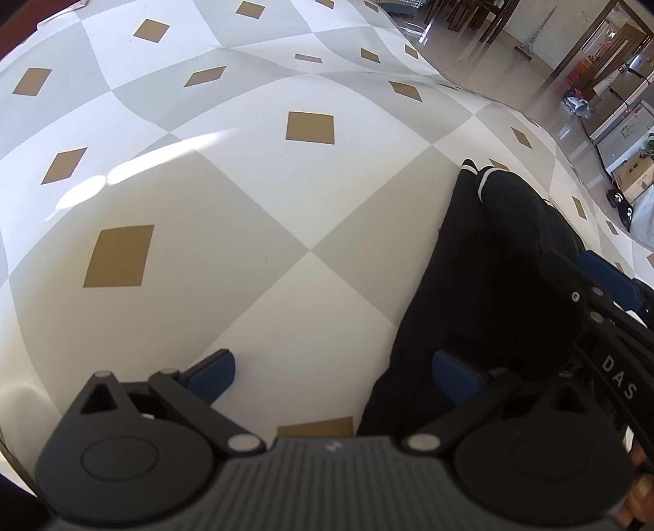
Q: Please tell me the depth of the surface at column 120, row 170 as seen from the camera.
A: 191 millimeters
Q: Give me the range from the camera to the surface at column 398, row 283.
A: 207 millimeters
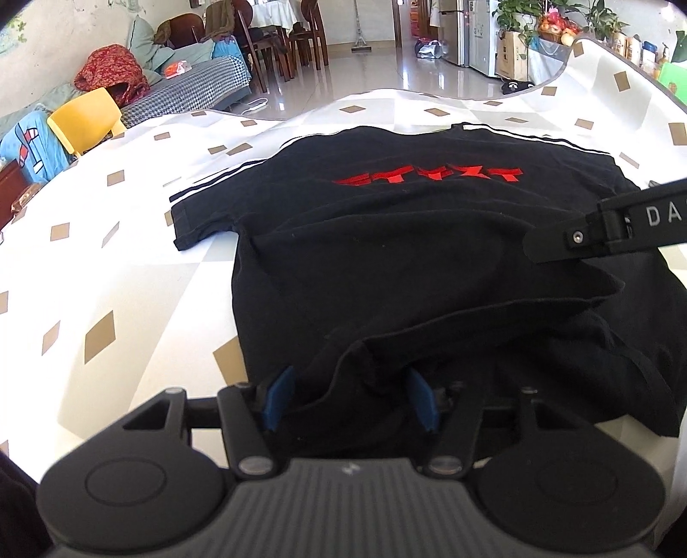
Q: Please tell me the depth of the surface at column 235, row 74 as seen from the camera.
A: 1591 millimeters
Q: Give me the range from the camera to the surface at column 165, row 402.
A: 80 millimeters
